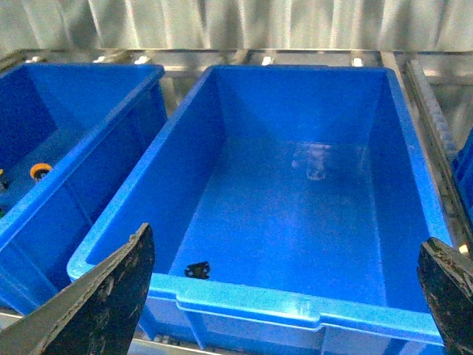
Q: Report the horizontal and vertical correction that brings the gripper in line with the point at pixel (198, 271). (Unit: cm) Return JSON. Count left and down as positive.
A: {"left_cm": 10.0, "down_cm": 29.9}
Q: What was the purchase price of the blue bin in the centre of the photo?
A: The photo cannot tell.
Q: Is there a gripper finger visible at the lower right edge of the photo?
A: Yes, a dark gripper finger is visible at the lower right edge.
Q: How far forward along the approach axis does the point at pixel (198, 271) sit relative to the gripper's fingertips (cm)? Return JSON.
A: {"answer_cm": 26.8}
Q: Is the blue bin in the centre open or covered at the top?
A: The blue bin in the centre is open at the top.
